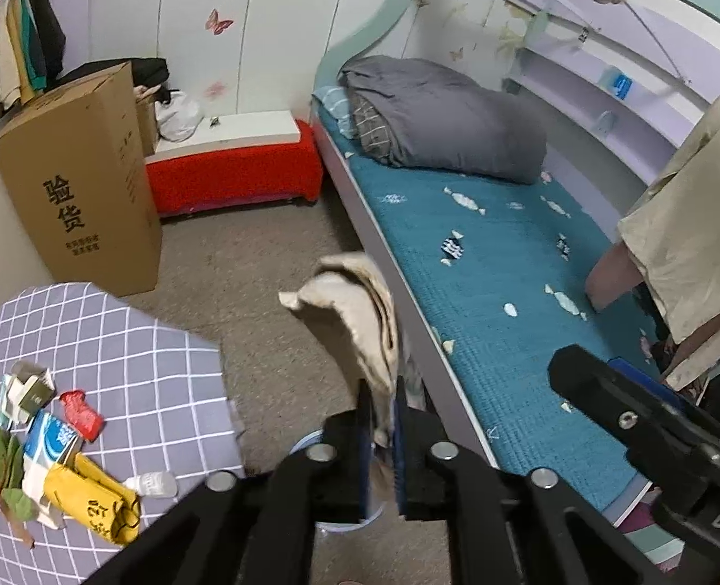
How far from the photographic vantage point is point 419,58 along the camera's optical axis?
4.443 ft

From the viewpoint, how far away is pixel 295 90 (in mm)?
1354

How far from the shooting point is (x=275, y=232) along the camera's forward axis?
1.420 meters

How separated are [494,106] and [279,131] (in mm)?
913

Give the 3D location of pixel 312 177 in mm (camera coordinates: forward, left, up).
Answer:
(1419, 223, 529)

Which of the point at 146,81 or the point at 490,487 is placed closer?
the point at 490,487

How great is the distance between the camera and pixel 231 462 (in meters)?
0.245

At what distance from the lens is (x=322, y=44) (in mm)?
1186

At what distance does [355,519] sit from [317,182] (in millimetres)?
1518

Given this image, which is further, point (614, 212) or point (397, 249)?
point (614, 212)

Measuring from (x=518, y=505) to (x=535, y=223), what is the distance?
1.297 m

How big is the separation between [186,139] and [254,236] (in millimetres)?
554

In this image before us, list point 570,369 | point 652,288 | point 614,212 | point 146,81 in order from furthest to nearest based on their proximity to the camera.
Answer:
point 614,212 > point 146,81 > point 652,288 > point 570,369

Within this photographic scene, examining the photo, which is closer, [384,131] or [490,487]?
[490,487]

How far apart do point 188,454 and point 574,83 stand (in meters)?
2.004

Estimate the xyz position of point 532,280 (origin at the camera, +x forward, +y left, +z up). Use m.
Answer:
(0.898, -0.531, 0.040)

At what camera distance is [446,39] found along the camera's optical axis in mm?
1274

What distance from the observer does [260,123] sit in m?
1.285

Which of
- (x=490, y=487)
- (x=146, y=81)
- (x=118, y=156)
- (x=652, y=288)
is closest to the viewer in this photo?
(x=490, y=487)

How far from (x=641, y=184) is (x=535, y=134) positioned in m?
0.571

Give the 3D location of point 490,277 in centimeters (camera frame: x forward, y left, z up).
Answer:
(86.8, -37.1, 4.6)

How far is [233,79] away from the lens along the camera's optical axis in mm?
1187

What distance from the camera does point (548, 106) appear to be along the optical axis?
4.555ft
